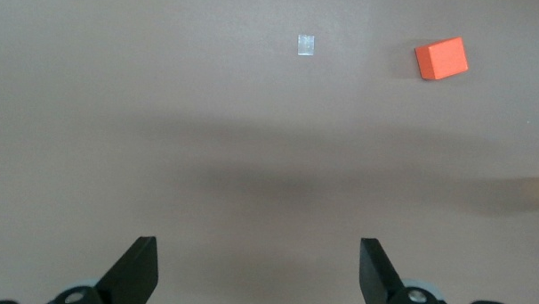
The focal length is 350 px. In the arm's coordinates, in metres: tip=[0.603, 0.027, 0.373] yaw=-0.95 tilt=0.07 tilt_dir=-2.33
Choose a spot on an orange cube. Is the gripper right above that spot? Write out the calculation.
Orange cube: pixel (441, 58)
Spot straight below the gripper: (271, 116)
Offset right in the image ≈ 0.243 m
Offset up in the image ≈ 0.086 m
Image right, in the arm's axes = (cos(yaw), sin(yaw)) = (cos(-0.95), sin(-0.95)) = (0.582, -0.813)
Image up, in the arm's axes = (-sin(yaw), cos(yaw)) = (0.813, 0.582)
Move = offset right * image right + offset up * image up = 0.243 * (0.582, -0.813) + 0.086 * (0.813, 0.582) = (0.211, -0.148) m
New position = tip + move = (0.603, 0.027) + (0.211, -0.148) = (0.814, -0.121) m
Distance to move = sqrt(0.211^2 + (-0.148)^2) = 0.258 m
Lined up (within 0.02 m)? 0.258 >= 0.02, so no
